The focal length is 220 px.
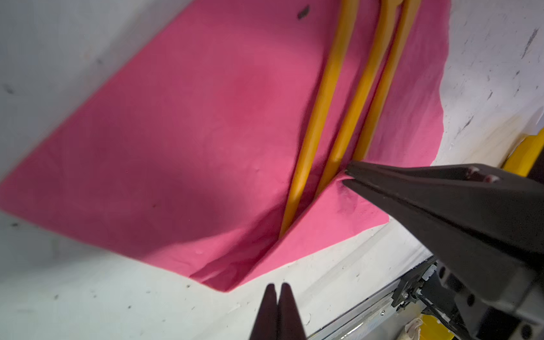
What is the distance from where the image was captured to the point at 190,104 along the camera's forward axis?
76 millimetres

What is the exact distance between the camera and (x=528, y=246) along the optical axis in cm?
7.3

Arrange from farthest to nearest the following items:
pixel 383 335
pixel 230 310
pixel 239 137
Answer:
pixel 383 335 → pixel 230 310 → pixel 239 137

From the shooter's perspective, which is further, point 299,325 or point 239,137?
point 239,137

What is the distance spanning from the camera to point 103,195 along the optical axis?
75 millimetres

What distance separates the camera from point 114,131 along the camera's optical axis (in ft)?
0.228

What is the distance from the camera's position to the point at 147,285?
103mm

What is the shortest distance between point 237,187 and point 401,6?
119 mm

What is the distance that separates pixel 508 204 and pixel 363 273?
0.652ft

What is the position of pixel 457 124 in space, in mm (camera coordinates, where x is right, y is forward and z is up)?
(190, 215, 43)

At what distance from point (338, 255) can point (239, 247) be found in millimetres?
111

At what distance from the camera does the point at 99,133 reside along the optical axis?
0.068 meters

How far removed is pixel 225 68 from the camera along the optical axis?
77 mm

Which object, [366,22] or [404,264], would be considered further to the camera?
[404,264]

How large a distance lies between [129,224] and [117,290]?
0.114ft

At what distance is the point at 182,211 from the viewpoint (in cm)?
9.3

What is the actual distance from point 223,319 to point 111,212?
105mm

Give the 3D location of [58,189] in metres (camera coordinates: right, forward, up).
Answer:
(-0.064, 0.068, -0.005)

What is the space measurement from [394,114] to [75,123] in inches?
6.39

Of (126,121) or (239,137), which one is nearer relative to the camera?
(126,121)

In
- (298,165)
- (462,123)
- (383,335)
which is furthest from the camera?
(383,335)

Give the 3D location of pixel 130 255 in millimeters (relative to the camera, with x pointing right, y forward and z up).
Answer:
(-57, 89, -32)

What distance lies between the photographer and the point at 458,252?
87 millimetres
